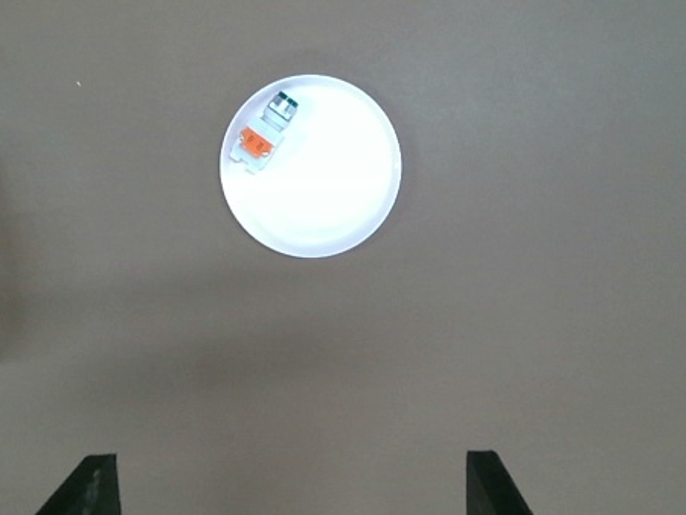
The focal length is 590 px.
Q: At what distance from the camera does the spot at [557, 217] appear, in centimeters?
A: I'd say 62.0 cm.
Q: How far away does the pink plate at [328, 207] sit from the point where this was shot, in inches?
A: The depth is 24.3 in.
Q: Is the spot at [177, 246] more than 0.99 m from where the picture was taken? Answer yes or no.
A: No
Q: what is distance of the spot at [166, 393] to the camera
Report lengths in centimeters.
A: About 65.1 cm.
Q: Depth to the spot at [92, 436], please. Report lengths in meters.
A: About 0.659 m from the camera.
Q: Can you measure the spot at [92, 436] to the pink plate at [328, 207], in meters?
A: The distance is about 0.371 m.
